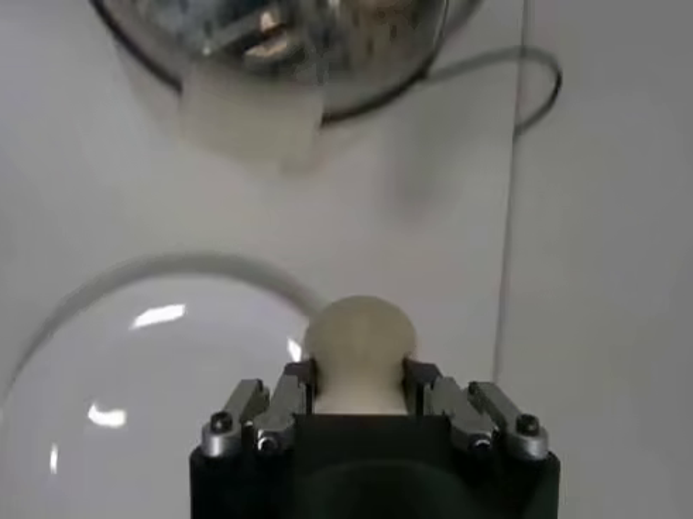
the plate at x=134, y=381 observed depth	42.0 cm
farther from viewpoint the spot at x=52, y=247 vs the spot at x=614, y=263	the spot at x=614, y=263
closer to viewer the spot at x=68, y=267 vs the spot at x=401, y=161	the spot at x=68, y=267
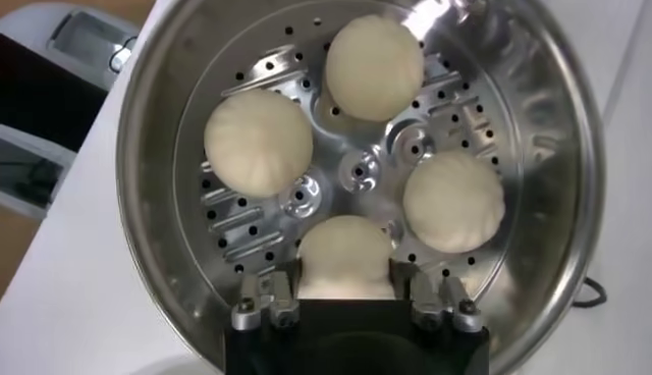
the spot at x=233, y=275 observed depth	26.1 cm
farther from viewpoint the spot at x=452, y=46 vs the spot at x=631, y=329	the spot at x=631, y=329
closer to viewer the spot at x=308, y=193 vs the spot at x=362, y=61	the spot at x=362, y=61
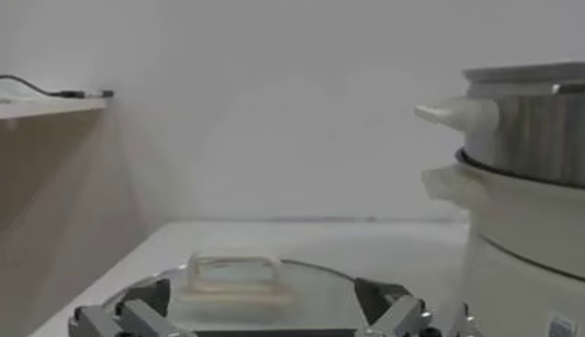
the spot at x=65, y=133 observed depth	76.1 cm
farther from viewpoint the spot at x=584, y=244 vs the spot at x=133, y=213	the spot at x=133, y=213
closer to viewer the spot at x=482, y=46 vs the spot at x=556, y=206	the spot at x=556, y=206
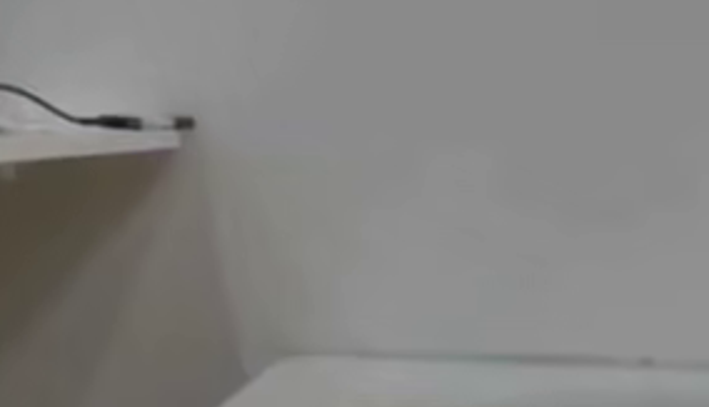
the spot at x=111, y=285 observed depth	83.7 cm
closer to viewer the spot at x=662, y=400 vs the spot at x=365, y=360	the spot at x=662, y=400
